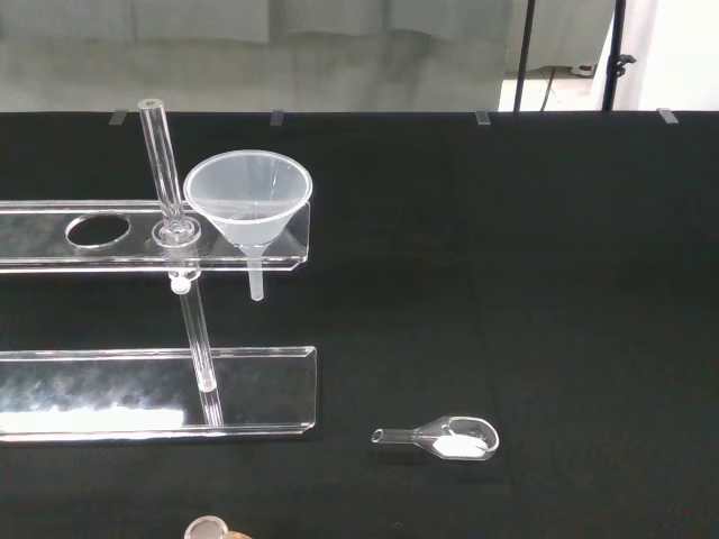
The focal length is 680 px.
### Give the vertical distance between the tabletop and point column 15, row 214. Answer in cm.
18.9

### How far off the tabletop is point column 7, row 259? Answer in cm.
18.7

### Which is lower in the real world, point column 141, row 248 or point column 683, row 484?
point column 683, row 484

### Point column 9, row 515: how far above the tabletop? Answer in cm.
0.0

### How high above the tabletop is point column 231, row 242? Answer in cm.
18.6

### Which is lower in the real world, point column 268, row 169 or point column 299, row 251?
point column 299, row 251

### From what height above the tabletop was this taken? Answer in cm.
49.8

